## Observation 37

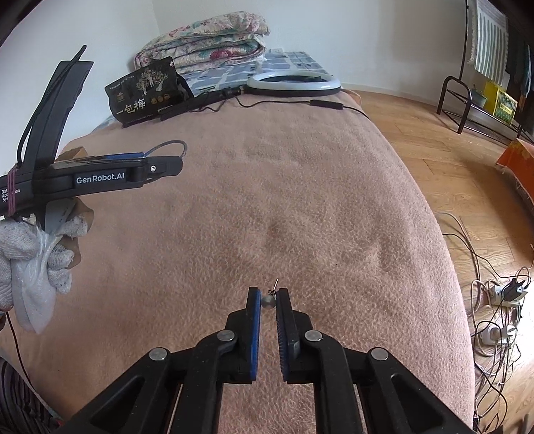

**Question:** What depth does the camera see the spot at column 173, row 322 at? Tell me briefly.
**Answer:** Depth: 15.7 cm.

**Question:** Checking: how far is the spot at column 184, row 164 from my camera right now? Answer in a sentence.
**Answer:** Its depth is about 30.6 cm.

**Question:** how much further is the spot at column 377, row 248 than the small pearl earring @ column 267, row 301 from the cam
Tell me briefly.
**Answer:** Around 6.7 cm deeper.

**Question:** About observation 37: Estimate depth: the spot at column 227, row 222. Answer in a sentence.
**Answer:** The camera is 22.3 cm from the spot at column 227, row 222.

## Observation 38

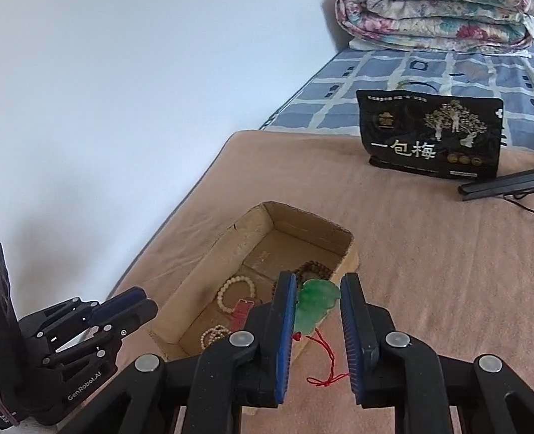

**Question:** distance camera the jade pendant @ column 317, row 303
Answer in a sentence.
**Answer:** I'd estimate 12.1 cm.

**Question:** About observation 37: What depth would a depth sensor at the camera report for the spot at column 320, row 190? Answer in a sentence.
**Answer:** It's 24.2 cm away.

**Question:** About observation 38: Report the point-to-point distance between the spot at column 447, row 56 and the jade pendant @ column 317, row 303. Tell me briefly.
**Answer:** Roughly 106.1 cm.

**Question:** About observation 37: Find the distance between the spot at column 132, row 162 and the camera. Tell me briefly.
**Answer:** Roughly 12.4 cm from the viewpoint.

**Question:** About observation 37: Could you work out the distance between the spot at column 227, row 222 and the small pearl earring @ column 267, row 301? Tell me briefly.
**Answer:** Somewhere around 11.8 cm.

